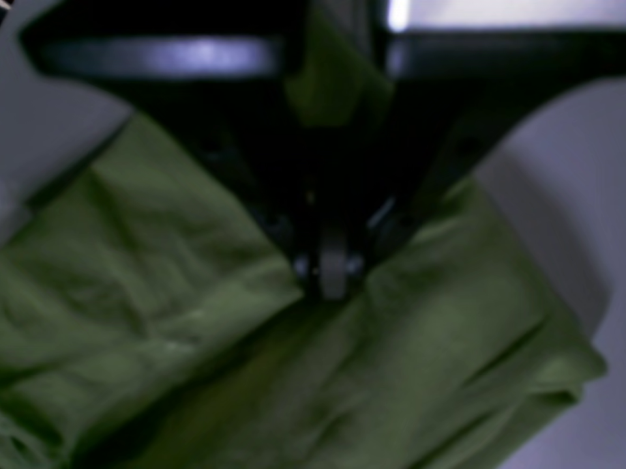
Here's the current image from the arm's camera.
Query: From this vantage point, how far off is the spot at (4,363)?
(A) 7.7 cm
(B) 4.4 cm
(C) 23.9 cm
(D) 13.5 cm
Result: (D)
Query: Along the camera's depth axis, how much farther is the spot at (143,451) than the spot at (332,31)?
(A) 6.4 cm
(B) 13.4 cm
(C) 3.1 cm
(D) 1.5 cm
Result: (C)
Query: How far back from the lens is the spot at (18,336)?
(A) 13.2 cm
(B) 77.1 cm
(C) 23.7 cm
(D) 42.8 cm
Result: (A)
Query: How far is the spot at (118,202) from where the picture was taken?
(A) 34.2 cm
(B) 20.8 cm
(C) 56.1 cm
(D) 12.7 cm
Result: (D)
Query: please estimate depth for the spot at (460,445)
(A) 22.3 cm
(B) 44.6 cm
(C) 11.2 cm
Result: (C)
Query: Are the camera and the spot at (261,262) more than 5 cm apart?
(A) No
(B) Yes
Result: (B)
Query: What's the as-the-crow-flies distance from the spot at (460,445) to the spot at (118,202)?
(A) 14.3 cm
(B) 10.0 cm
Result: (A)
